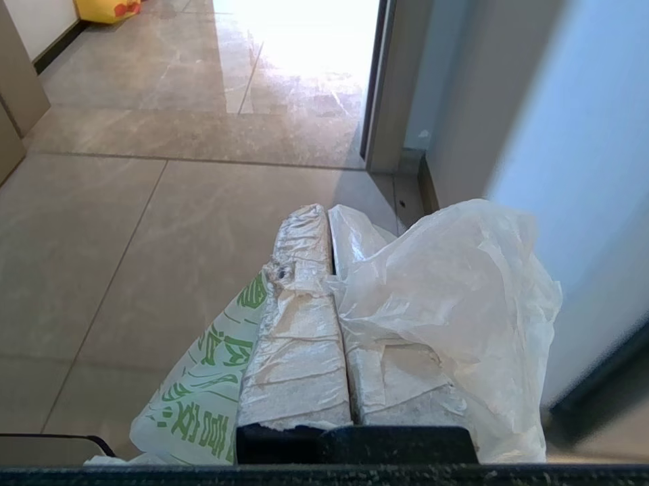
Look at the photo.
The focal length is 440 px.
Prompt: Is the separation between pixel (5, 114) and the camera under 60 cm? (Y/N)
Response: N

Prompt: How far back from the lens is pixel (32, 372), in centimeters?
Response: Maybe 74.9 cm.

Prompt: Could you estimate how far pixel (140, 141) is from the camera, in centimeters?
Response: The camera is 123.9 cm from pixel (140, 141).

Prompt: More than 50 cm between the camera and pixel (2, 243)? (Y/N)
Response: Y

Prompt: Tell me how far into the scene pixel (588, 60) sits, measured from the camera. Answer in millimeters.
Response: Around 495 mm.

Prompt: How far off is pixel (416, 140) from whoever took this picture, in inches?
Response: Approximately 44.5 in.

